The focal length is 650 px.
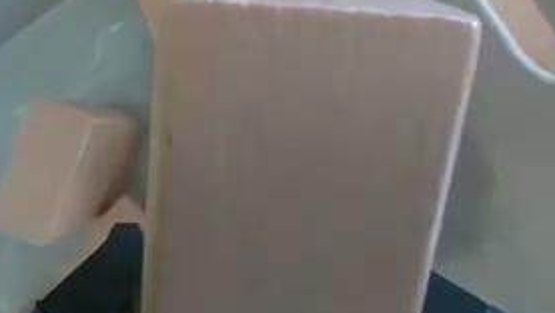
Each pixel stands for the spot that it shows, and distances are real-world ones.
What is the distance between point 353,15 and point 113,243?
5.2 centimetres

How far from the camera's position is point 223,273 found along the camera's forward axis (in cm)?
7.2

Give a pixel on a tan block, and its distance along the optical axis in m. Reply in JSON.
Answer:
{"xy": [293, 205], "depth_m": 0.071}

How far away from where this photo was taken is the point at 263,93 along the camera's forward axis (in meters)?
0.067

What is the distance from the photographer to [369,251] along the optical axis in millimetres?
75

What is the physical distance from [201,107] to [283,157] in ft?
0.034

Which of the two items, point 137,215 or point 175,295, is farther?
point 137,215

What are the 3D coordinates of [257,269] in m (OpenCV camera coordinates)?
(-0.002, 0.013, 0.073)

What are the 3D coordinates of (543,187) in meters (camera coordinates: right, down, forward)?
(0.052, 0.006, 0.138)

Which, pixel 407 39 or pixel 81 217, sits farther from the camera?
pixel 81 217

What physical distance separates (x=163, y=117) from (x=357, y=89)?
0.020m

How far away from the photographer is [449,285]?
86 millimetres

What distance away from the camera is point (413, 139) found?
0.235 ft

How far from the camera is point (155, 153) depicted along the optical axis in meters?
0.068

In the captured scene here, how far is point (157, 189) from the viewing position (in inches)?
2.71

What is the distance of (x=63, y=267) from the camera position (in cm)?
18.4

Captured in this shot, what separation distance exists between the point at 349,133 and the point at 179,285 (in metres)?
0.025
